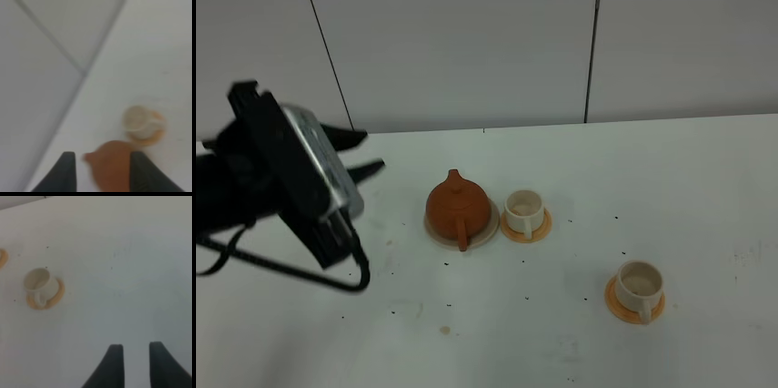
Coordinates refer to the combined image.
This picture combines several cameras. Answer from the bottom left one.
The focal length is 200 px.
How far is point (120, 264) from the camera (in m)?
0.412
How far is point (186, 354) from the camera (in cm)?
30.3
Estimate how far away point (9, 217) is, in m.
0.545
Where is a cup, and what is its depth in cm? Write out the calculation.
Position in the image: (36, 281)
Opposite edges: (28, 272), (52, 297)
Size in pixels = √((52 - 28)² + (297 - 272)²) = 35 px
Real size ≈ 6.0 cm
Distance = focal length · real size / size in pixels = 200 · 6.0 / 35 = 34.3 cm
